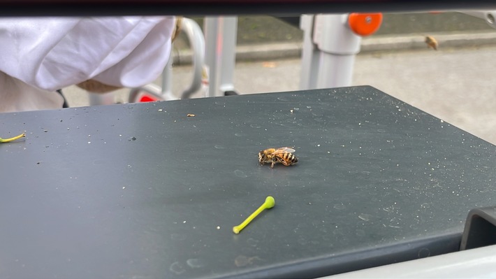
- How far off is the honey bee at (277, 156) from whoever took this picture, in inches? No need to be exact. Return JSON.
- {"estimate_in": 12}
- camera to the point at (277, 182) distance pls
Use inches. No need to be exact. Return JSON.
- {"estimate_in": 12}
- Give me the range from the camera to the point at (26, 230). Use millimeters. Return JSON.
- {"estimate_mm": 269}
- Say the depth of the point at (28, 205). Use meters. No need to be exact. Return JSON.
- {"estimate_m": 0.28}
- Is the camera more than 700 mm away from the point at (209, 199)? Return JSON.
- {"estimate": false}
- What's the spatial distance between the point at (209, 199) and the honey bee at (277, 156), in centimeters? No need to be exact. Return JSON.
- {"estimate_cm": 3}
